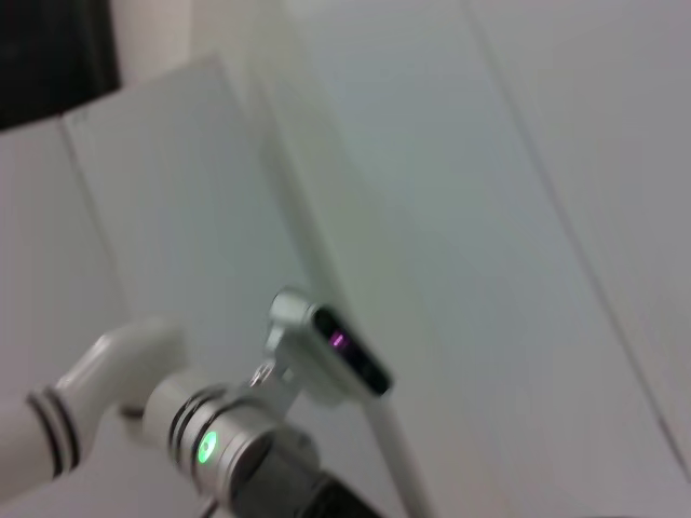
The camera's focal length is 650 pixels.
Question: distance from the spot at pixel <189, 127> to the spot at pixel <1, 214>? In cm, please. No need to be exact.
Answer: 40 centimeters

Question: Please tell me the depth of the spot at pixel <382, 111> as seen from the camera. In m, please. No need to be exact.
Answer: 0.77 meters

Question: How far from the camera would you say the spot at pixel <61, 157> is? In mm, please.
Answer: 1302 millimeters

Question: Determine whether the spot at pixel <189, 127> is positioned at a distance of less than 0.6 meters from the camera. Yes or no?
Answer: No

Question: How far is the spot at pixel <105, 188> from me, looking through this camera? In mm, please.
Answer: 1297 millimeters

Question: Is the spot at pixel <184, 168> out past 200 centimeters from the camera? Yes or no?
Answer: No

